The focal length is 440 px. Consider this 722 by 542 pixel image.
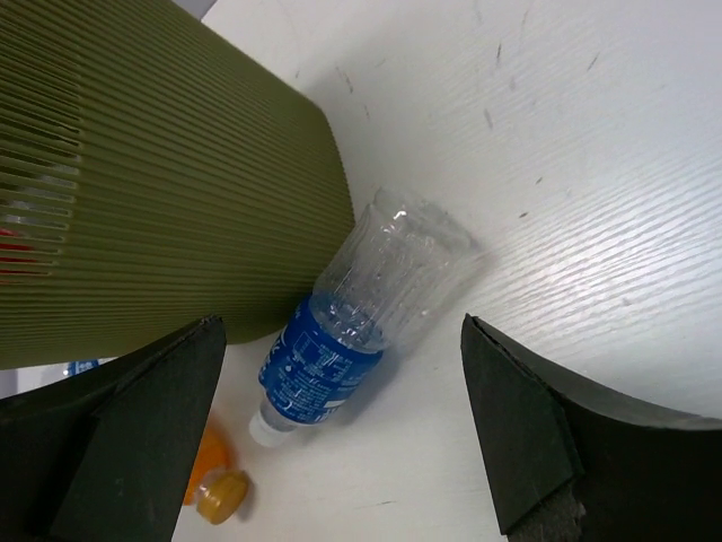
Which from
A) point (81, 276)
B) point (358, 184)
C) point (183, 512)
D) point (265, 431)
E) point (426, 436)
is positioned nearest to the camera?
point (81, 276)

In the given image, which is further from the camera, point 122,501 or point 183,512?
point 183,512

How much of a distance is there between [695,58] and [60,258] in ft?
1.024

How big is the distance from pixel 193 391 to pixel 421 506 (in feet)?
0.705

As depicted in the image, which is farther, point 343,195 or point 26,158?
point 343,195

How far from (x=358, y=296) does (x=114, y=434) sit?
0.760 ft

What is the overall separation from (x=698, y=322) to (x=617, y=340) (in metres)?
0.035

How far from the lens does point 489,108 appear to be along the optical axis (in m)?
0.284

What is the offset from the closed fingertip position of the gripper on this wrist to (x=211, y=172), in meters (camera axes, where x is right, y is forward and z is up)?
(-0.074, 0.085, 0.073)

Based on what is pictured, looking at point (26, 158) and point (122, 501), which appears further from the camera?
point (26, 158)

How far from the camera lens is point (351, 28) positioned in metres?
0.367

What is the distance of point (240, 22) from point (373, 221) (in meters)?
0.327

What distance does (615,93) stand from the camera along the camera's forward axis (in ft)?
0.783

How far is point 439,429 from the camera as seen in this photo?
281 millimetres

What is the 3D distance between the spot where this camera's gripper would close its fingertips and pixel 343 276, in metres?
0.163

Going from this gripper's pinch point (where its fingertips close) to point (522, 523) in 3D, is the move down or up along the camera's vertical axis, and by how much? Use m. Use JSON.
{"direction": "down", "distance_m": 0.036}

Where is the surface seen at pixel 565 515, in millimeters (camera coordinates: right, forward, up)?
(35, 76, -41)

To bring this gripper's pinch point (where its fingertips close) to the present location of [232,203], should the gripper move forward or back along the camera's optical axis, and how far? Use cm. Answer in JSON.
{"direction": "forward", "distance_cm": 9.6}

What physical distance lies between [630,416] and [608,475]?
1.2 cm

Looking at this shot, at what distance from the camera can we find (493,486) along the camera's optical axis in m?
0.116

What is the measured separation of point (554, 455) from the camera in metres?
0.079

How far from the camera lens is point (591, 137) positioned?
24.3cm

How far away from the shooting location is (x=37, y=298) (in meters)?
0.192

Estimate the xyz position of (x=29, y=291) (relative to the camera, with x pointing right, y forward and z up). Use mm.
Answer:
(-142, 187, -6)

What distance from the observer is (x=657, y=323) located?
215 mm

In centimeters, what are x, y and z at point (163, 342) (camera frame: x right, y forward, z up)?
(-5.2, 11.6, -1.7)

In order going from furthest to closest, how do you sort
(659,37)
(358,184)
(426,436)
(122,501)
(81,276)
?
(358,184), (426,436), (659,37), (81,276), (122,501)
